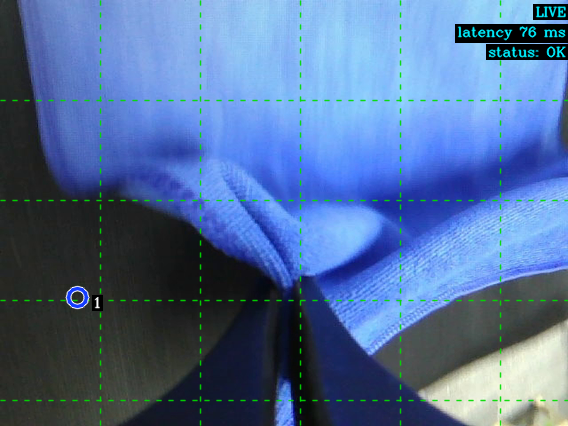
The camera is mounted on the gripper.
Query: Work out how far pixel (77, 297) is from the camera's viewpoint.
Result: 5.8 inches.
